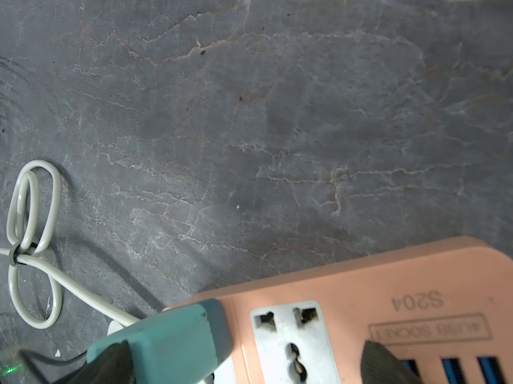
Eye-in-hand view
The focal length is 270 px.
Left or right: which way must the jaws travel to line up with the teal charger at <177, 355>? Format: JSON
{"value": "left"}

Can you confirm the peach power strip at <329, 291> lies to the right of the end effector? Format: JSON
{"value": true}

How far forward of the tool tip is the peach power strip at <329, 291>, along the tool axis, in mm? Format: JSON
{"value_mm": 18}

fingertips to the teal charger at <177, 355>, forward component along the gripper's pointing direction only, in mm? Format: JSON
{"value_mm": 6}

